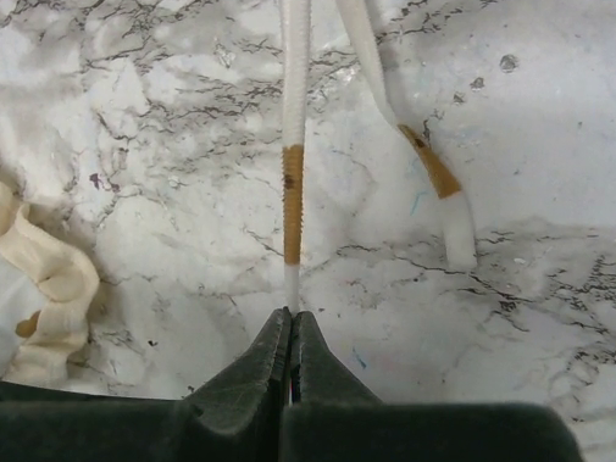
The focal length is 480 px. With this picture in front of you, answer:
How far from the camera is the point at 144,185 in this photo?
260 mm

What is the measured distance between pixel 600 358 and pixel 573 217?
0.052 meters

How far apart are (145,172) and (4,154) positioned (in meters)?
0.132

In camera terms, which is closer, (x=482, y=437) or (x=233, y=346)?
(x=482, y=437)

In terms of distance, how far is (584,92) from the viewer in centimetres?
15.3

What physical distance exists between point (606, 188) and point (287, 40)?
0.434ft

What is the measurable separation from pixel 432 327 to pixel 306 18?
134 mm

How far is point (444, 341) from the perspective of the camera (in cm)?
19.2

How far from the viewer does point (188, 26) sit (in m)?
0.225

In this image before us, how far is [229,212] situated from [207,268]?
0.114 ft

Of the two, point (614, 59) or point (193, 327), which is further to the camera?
point (193, 327)

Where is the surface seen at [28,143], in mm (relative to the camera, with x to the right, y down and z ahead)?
(-175, -55, 303)

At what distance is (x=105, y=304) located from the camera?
0.976 feet

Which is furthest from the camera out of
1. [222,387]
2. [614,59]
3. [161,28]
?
[161,28]

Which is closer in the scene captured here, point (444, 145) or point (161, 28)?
point (444, 145)

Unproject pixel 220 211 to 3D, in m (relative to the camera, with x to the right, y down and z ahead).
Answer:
(-0.043, -0.009, 0.237)

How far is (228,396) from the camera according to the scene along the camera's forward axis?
3.14 inches

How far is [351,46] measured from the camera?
18.8 centimetres

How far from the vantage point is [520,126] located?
0.538 feet

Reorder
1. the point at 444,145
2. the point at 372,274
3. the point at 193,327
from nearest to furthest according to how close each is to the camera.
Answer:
the point at 444,145 < the point at 372,274 < the point at 193,327

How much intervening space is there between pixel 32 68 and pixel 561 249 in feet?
0.976

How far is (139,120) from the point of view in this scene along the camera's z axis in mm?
252

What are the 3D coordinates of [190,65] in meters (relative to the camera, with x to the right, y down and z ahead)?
(-0.055, -0.078, 0.229)
